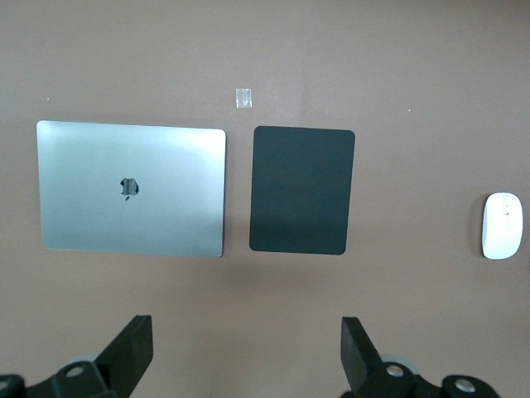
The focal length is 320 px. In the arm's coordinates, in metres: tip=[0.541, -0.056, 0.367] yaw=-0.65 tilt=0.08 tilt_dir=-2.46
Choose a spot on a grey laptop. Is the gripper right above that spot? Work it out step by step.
Grey laptop: at (126, 188)
Spot straight below the gripper: (265, 201)
Error right in the image ≈ -0.228 m
Error up in the image ≈ 0.027 m
Image right, in the arm's axes = (cos(yaw), sin(yaw)) = (cos(-0.65), sin(-0.65)) = (0.796, -0.605)
Image up, in the arm's axes = (-sin(yaw), cos(yaw)) = (0.605, 0.796)
Move = error right × image right + error up × image up = -0.228 × (0.796, -0.605) + 0.027 × (0.605, 0.796) = (-0.165, 0.159) m
New position = tip + move = (0.541, -0.056) + (-0.165, 0.159) = (0.376, 0.103) m
Length of the move = √((-0.165)² + 0.159²) = 0.229 m
Lined up (within 0.02 m)? 0.229 ≥ 0.02, so no
